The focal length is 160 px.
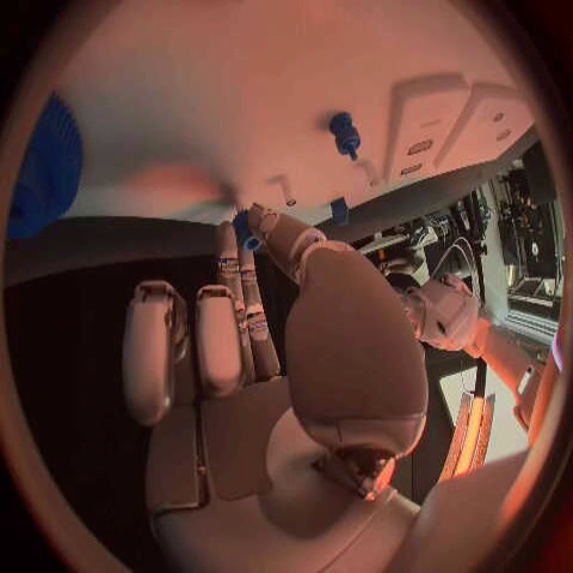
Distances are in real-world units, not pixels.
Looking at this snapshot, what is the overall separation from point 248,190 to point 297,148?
0.155 ft

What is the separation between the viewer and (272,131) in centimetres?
7.1

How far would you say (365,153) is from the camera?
0.336 feet

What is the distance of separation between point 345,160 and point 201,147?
0.347ft

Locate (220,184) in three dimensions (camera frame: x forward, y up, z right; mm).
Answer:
(98, 56, -43)

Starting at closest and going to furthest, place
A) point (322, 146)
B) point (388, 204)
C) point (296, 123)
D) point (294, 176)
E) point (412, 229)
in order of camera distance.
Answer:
point (296, 123), point (322, 146), point (294, 176), point (388, 204), point (412, 229)

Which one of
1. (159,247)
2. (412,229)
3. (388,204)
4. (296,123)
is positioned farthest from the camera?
(412,229)

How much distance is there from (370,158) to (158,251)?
0.240 m

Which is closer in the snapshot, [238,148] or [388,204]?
[238,148]

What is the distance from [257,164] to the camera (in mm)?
93

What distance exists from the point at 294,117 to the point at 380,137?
71 mm

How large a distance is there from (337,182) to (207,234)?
154 millimetres

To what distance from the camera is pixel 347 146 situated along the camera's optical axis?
2.87 inches

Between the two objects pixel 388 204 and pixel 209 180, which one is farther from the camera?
pixel 388 204

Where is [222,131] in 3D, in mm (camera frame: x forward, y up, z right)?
(62, 61, -29)

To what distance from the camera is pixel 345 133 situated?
0.070m

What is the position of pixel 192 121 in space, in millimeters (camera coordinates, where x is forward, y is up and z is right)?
(49, 58, -39)

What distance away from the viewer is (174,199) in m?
0.091

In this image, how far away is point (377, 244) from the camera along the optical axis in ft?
4.416

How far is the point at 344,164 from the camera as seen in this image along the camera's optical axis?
114 millimetres

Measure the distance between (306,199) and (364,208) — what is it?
14.0 cm

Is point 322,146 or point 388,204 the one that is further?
point 388,204

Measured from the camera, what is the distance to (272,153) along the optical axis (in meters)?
0.087
